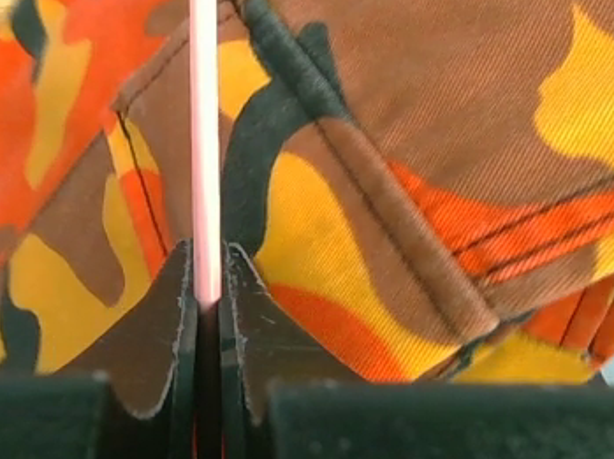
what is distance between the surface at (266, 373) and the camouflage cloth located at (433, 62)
8.9 centimetres.
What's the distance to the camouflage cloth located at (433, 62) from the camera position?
14.6 centimetres.
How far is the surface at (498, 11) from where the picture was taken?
14.3 centimetres.
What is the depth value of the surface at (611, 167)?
12.8 centimetres.
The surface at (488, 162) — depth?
13.6 centimetres.
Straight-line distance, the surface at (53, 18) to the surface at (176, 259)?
13.9 centimetres.
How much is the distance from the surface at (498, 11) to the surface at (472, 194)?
3.9 centimetres.
